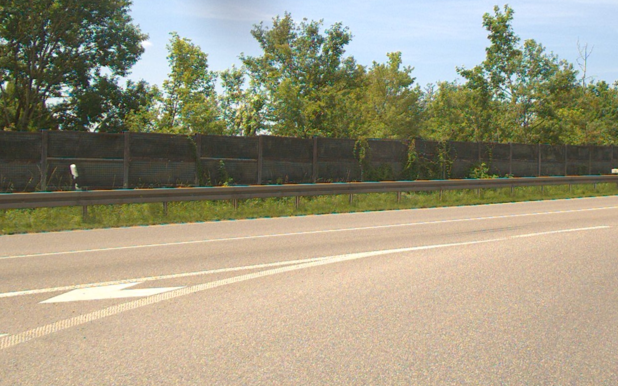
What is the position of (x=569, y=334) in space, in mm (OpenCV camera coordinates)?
(2281, 1192, 6984)

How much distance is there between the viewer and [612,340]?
6.81 meters

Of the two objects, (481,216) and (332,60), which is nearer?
(481,216)

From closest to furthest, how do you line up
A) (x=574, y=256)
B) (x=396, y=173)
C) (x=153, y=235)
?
1. (x=574, y=256)
2. (x=153, y=235)
3. (x=396, y=173)

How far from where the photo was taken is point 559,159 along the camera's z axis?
33.2m

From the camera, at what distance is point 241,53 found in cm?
3165

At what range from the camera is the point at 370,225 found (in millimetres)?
18045

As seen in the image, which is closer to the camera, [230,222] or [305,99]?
[230,222]

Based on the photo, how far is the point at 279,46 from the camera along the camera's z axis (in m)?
29.5

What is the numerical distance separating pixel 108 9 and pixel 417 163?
12.8 m

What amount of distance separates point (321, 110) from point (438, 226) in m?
12.3

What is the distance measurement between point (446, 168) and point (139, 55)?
467 inches

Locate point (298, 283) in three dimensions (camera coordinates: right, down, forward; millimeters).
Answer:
(-120, 1025, 9776)

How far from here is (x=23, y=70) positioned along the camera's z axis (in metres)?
34.5

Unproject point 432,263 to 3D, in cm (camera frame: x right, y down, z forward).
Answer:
(172, 95, 1122)

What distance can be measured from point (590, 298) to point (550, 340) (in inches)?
82.4

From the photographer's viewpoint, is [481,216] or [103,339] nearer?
[103,339]

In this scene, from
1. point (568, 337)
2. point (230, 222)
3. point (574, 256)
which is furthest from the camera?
point (230, 222)

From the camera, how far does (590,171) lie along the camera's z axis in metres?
34.8

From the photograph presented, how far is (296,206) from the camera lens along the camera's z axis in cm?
2210

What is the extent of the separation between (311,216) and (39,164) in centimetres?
667

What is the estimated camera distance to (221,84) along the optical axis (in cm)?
2627

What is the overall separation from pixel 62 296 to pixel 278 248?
4.90 meters
